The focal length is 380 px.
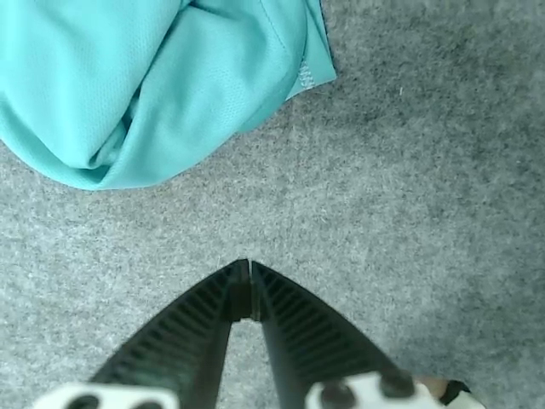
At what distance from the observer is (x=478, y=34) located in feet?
0.617

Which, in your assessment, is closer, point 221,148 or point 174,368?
point 174,368

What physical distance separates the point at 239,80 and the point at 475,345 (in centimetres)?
20.5

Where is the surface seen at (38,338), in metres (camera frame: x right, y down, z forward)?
(-0.154, 0.089, 0.256)

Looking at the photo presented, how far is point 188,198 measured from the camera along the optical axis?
0.222m

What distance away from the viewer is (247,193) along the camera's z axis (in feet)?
0.718

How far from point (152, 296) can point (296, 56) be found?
165mm

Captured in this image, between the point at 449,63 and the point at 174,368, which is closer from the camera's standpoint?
the point at 174,368

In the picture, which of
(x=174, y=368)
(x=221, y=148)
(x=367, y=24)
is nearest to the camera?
(x=174, y=368)

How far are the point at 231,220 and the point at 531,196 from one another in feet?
0.542

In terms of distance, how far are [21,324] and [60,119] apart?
0.548ft

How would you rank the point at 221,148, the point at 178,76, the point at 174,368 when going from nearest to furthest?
the point at 174,368 → the point at 178,76 → the point at 221,148

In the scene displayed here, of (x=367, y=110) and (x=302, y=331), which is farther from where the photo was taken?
(x=367, y=110)

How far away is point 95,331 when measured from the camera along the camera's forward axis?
0.826 ft

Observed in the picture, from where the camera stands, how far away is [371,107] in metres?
0.202

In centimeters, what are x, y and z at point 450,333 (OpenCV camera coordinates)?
(10.8, 7.7, 23.1)

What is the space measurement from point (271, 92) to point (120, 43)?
6.6cm

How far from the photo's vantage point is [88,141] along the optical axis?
0.524ft

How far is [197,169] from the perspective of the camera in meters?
0.218

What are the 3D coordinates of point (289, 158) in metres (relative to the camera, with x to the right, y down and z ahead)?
(0.010, -0.026, 0.212)

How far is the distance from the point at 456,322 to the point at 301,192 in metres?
0.121

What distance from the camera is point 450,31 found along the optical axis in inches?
7.43

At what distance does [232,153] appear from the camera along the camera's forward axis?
214 mm
